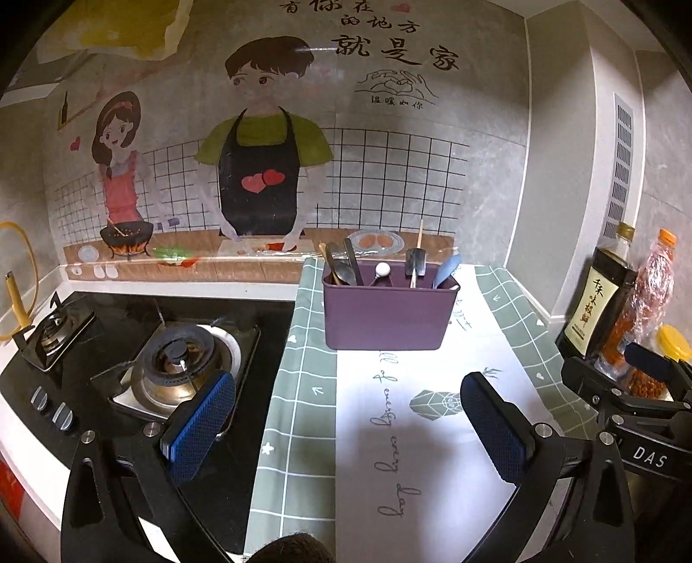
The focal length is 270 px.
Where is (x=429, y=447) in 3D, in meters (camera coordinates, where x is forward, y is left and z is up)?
(0.251, -0.092, -0.172)

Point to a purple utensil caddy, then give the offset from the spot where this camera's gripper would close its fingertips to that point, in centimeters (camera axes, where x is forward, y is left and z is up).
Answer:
(387, 312), offset (22.3, -5.5, 0.8)

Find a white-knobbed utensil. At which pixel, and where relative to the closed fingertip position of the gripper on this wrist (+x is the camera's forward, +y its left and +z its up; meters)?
(383, 270), offset (0.256, -0.054, 0.068)

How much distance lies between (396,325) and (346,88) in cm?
40.8

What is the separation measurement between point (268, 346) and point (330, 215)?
0.877 feet

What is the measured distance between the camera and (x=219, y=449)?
0.227m

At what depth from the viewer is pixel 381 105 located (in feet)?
1.254

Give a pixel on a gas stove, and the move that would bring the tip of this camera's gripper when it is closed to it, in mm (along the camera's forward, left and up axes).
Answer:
(173,364), offset (164, 234, -62)

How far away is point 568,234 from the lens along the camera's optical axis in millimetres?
328

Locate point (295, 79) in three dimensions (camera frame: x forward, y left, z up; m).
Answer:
(0.353, 0.092, 0.376)

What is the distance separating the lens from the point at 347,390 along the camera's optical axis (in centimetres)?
32.4

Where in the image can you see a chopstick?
(420, 236)

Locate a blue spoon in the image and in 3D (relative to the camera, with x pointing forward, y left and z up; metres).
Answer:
[446, 271], at (0.379, -0.149, 0.032)

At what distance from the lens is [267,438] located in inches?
9.61

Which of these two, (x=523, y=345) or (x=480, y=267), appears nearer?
(x=523, y=345)

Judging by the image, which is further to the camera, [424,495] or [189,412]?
[424,495]

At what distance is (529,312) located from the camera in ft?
1.341

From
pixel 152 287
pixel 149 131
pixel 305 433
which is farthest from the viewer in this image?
pixel 152 287

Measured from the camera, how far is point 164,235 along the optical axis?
49.7cm

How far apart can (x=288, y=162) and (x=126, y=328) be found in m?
0.441

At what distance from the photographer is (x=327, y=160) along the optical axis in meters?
0.438

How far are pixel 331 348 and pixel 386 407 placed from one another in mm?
126
